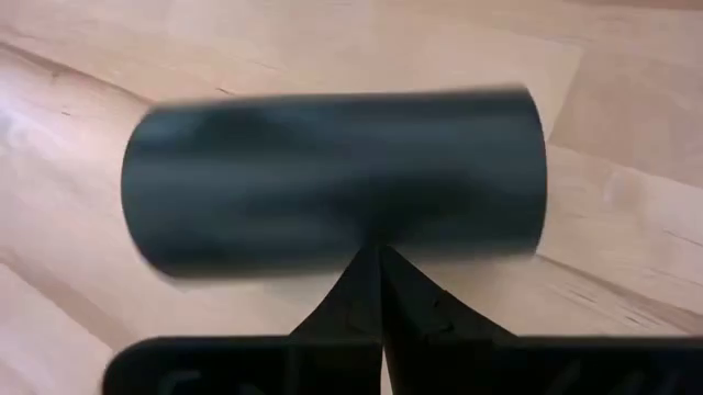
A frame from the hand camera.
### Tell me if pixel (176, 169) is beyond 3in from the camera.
yep

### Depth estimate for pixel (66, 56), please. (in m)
Approximately 0.258m.

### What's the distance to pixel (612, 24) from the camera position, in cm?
That's 15.7cm.

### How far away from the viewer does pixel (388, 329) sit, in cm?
Around 8.5cm.

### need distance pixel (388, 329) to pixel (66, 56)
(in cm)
It comes to 30.9cm.

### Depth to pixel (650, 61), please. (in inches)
5.9in from the camera.

